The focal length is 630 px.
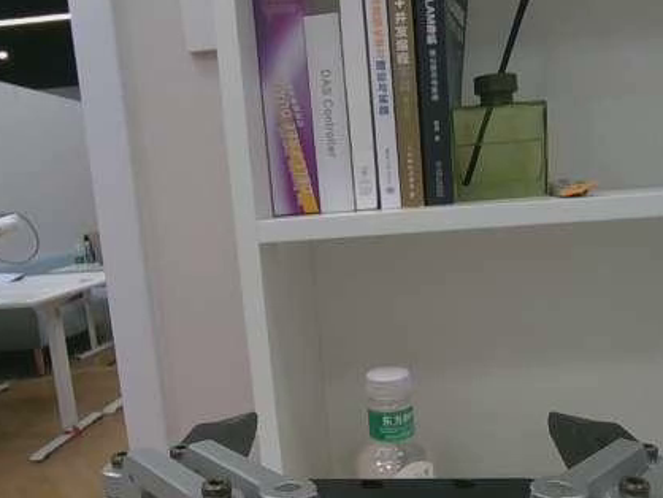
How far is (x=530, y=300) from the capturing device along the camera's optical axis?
723mm

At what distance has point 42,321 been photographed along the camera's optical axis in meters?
4.179

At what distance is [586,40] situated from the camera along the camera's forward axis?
2.248 feet

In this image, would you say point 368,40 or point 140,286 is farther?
point 140,286

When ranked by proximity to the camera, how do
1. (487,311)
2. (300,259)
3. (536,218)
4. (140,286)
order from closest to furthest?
(536,218) → (300,259) → (487,311) → (140,286)

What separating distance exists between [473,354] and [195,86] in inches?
18.08

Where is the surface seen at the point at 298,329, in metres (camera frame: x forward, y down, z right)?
(0.647, 0.083, -0.033)

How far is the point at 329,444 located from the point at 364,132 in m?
0.411

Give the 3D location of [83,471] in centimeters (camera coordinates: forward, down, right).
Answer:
(268.7, 95.7, -106.1)

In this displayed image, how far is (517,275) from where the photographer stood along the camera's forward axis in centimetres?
72.2

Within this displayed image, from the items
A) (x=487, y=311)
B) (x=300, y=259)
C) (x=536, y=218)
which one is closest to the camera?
(x=536, y=218)

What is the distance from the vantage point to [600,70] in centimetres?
68.6

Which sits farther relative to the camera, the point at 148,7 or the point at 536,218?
the point at 148,7

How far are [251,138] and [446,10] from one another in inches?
7.91

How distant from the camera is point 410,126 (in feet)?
1.763

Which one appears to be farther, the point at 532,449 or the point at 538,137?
the point at 532,449

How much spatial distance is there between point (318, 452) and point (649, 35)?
59.1cm

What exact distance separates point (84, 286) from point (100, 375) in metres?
1.019

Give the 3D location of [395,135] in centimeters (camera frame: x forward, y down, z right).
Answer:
(54.0, -9.7, 5.6)

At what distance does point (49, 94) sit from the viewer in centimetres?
518.5

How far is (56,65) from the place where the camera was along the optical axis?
566.6cm

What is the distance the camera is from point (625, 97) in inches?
26.97

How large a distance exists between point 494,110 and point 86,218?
199.41 inches
